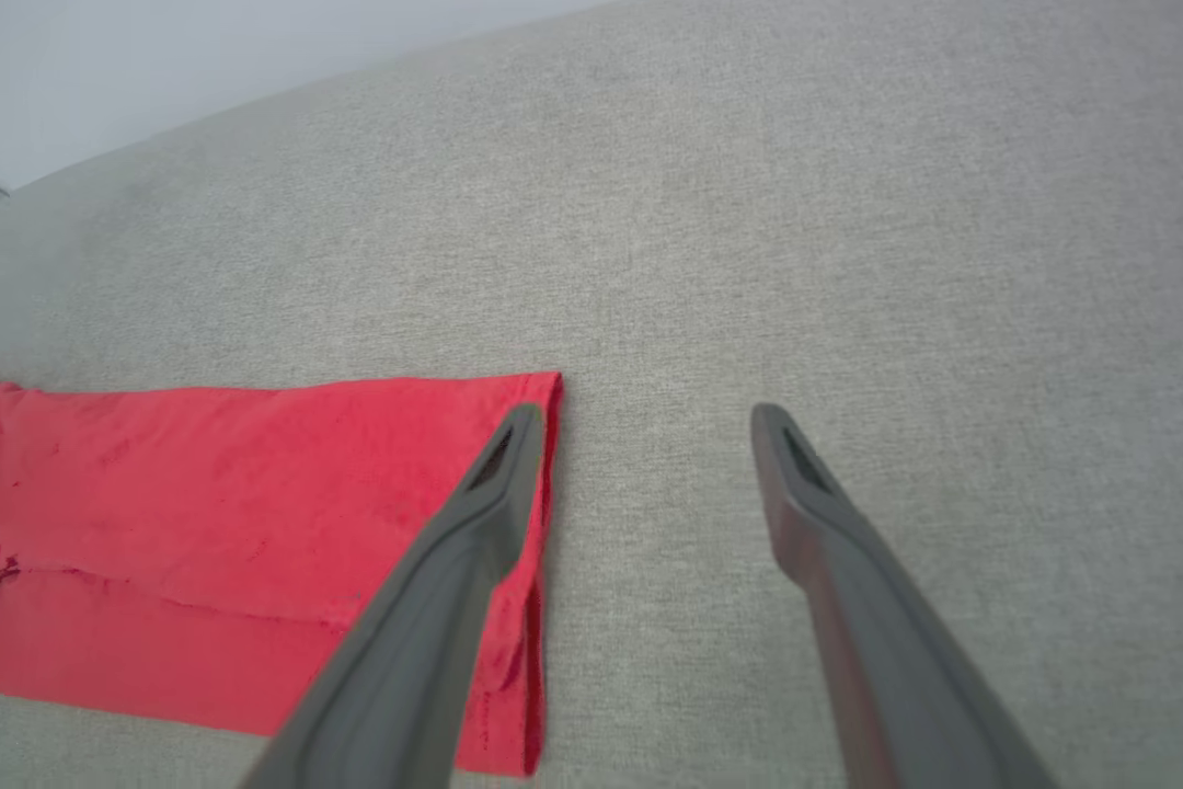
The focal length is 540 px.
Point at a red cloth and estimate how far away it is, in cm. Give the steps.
Pixel: (199, 516)
Edge pixels: (245, 731), (250, 390)
Size in pixels = √((250 − 245)² + (731 − 390)²) = 341 px
Real size ≈ 14.9 cm
Distance = focal length × real size ÷ size in pixels = 540 × 14.9 ÷ 341 = 23.6 cm
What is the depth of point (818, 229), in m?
0.23
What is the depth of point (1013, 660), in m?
0.16
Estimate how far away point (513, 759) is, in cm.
17.8
